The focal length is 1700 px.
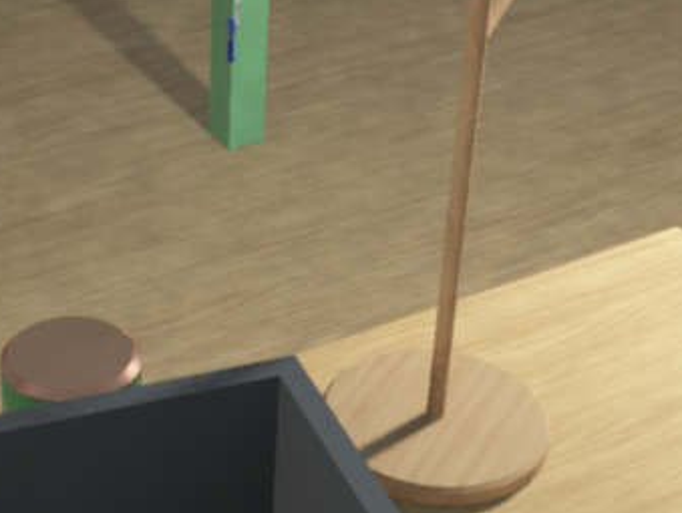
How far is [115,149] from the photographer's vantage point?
2.852 meters

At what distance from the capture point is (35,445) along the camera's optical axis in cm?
82.0

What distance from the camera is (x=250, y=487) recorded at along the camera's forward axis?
2.925ft

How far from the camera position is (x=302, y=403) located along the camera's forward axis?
2.757 ft

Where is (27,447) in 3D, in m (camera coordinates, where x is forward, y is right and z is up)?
(0.819, -0.152, -0.093)

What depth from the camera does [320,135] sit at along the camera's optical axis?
2934mm

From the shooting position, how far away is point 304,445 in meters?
0.841

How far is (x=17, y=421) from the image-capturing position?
814mm

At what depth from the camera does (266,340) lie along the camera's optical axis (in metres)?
2.415

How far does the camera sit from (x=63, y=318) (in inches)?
35.65

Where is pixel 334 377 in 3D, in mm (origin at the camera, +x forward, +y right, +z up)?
(1060, -4, -75)

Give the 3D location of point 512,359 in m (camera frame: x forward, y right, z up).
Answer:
(1.088, 0.108, -0.065)
